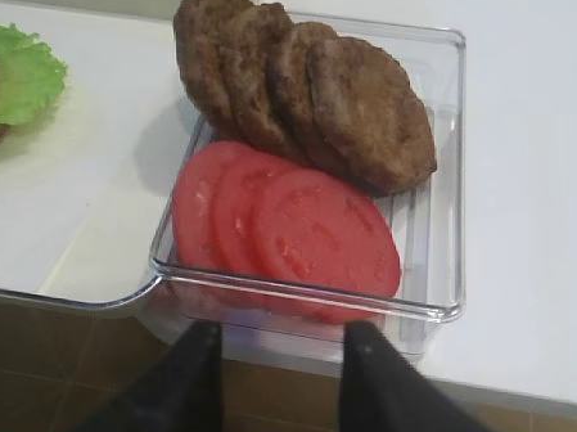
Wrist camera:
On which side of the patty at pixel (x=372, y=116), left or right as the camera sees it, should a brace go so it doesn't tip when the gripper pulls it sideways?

left

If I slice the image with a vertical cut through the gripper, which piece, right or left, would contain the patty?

right

